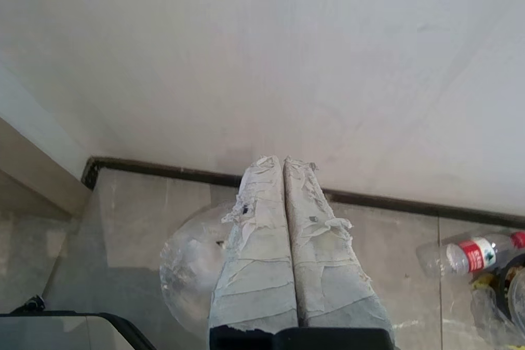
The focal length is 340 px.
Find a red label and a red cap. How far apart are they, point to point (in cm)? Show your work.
Red label: at (469, 245), depth ≈ 66.9 cm
Red cap: at (519, 237), depth ≈ 70.3 cm
Gap across the image ≈ 13.1 cm
Depth gap = 70.3 - 66.9 = 3.4 cm
Total distance = √(gap across the image² + depth gap²) = √(13.1² + 3.4²) = 13.5 cm
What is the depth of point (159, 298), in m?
0.705
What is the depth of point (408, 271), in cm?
71.0
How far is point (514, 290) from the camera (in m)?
0.617
